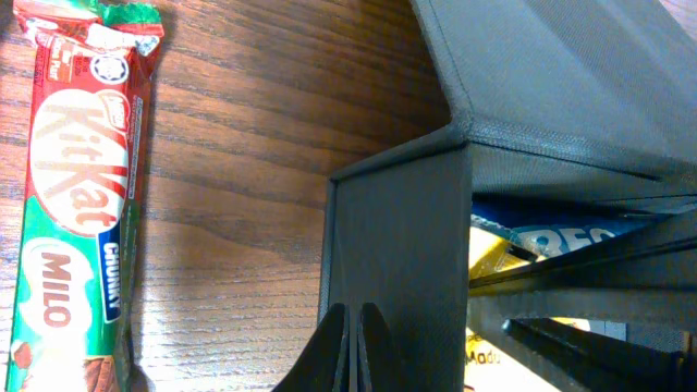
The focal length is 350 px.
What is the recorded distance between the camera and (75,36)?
0.102 meters

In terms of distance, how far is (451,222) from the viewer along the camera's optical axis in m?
0.081

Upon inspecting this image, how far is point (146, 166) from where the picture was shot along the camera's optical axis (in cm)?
12.2

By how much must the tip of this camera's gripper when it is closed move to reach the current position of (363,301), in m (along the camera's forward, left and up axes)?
(0.017, -0.005, 0.000)

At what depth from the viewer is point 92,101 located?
9.9 centimetres

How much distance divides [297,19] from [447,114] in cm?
8.2

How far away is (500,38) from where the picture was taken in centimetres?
9.9

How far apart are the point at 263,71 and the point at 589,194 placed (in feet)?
0.431

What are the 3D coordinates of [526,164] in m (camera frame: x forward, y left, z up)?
(0.094, -0.046, 0.008)

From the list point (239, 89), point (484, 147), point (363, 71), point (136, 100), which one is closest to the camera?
point (484, 147)

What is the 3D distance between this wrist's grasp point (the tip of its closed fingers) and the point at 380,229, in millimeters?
29

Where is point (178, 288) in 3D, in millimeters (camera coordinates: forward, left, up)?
(124, 61, -32)

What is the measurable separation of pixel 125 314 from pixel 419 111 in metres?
0.141

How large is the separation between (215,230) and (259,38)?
0.253ft

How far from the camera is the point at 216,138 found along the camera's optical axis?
0.432 ft

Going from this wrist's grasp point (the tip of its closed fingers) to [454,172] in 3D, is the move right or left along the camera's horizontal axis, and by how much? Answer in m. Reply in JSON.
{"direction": "right", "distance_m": 0.025}

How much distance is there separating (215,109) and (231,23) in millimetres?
35

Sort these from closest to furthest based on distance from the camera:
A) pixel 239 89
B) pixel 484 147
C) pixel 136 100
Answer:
1. pixel 484 147
2. pixel 136 100
3. pixel 239 89

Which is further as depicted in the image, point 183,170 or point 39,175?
point 183,170

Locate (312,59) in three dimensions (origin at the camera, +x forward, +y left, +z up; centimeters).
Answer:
(14.8, 1.7, 5.8)

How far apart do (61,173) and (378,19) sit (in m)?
0.136

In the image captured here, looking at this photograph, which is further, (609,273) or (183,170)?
(183,170)

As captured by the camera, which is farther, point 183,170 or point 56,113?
point 183,170

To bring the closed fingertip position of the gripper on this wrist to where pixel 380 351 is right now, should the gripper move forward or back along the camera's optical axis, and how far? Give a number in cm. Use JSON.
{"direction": "back", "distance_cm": 2.9}

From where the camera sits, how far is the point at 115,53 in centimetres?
10.4

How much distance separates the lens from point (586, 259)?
3.77 inches

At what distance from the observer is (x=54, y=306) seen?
3.67 inches
